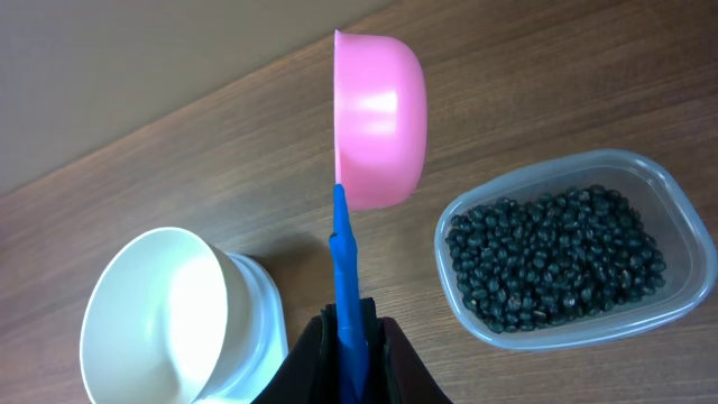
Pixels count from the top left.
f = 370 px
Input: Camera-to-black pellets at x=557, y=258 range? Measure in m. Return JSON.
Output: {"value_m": 0.263}
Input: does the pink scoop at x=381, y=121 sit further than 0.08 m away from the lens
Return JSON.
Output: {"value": true}
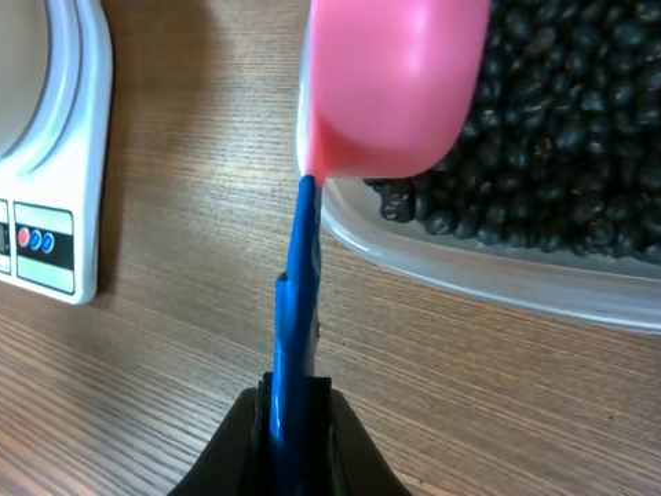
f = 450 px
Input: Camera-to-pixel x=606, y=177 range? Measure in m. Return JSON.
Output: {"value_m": 0.149}
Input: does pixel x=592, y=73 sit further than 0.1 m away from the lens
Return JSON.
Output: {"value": true}
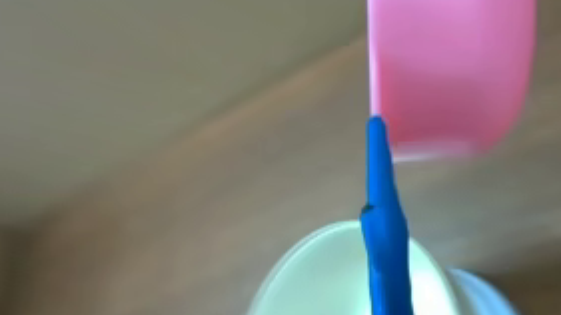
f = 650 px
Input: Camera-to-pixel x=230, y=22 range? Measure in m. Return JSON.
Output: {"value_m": 0.619}
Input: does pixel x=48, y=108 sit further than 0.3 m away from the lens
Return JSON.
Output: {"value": true}
